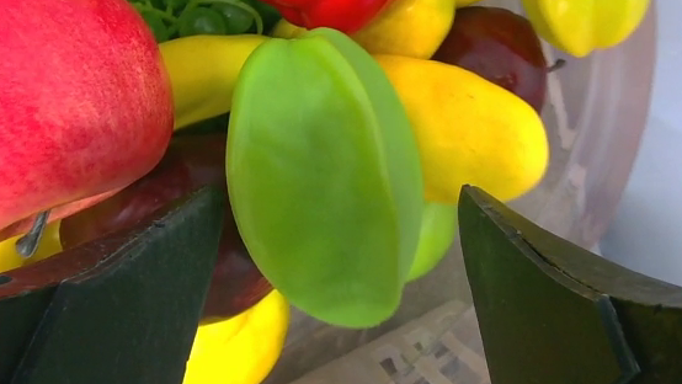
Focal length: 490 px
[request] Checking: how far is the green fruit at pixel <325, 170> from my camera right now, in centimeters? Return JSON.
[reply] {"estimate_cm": 13.5}
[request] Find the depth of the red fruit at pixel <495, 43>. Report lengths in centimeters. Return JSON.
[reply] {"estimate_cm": 22.3}
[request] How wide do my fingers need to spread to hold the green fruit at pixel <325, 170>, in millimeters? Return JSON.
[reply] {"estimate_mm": 60}
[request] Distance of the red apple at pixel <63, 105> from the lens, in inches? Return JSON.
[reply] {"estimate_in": 4.0}
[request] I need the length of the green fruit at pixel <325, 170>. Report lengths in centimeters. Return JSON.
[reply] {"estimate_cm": 9.0}
